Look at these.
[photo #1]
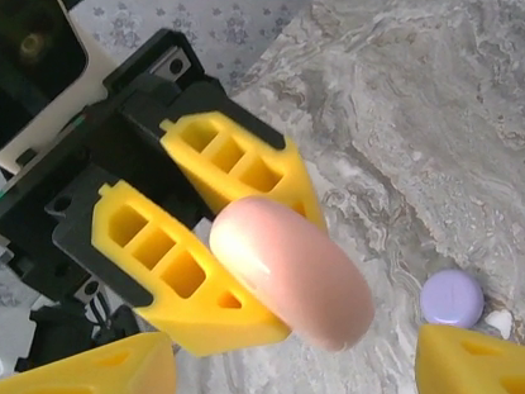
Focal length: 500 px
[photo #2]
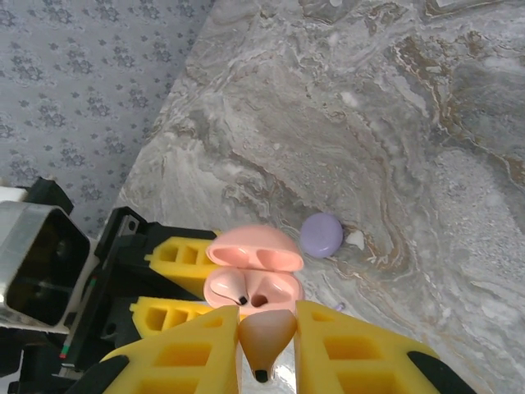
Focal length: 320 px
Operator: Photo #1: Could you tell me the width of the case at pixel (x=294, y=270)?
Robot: 21 mm
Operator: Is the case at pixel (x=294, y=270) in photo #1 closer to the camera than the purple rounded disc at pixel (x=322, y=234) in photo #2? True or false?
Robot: true
